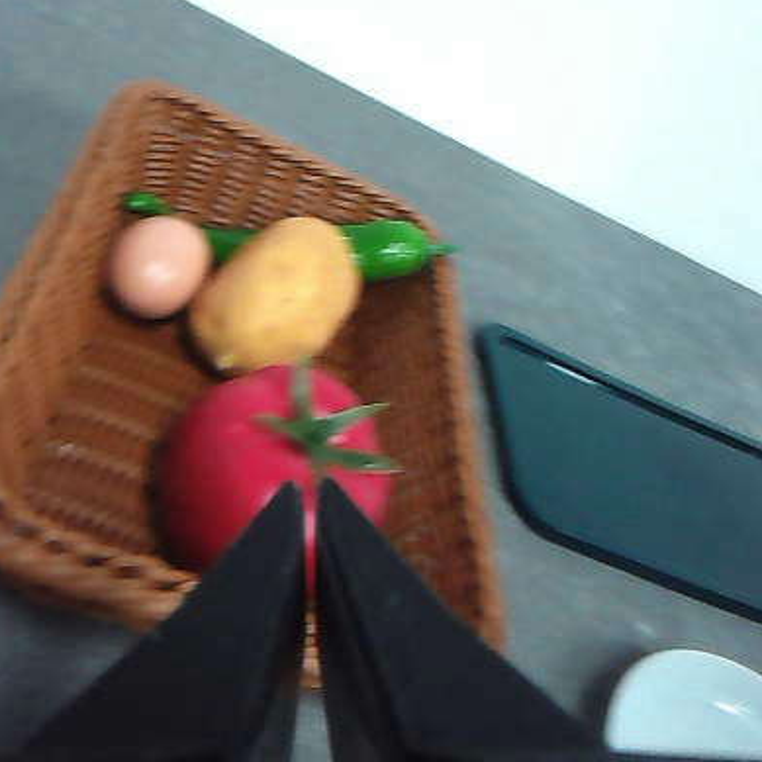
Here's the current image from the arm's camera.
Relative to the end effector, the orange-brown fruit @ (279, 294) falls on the left.
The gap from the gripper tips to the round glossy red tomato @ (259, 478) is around 17cm.
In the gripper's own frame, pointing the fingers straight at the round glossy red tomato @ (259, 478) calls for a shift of 2cm to the left and 8cm down.
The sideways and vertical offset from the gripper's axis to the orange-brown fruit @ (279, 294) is 1cm to the left and 6cm down.
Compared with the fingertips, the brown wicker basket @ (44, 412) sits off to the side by 10cm to the left.
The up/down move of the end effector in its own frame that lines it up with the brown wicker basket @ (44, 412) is 9cm down.
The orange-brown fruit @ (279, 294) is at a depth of 37cm.
